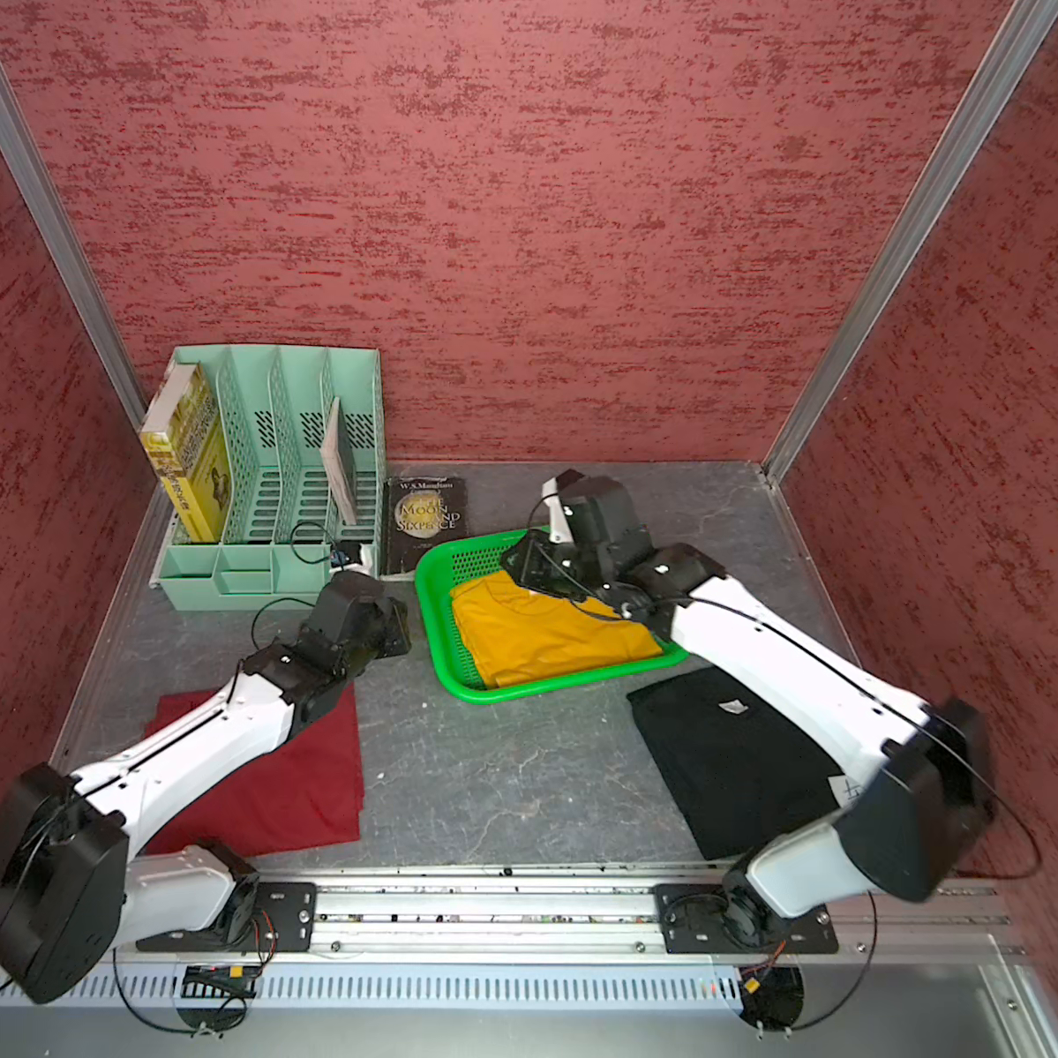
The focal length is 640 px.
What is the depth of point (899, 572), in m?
0.948
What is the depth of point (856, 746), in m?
0.448
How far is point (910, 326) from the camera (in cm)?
92.3
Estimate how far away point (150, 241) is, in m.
0.928
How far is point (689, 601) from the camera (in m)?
0.547
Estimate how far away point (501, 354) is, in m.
1.077
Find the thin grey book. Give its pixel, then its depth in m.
(336, 449), 1.000 m
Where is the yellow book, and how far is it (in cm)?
(183, 444), 94.8 cm
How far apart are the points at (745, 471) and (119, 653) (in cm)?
115.7
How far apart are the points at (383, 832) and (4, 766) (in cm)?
49.4
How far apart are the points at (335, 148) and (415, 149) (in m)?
0.103
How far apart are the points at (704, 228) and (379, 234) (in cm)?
46.3
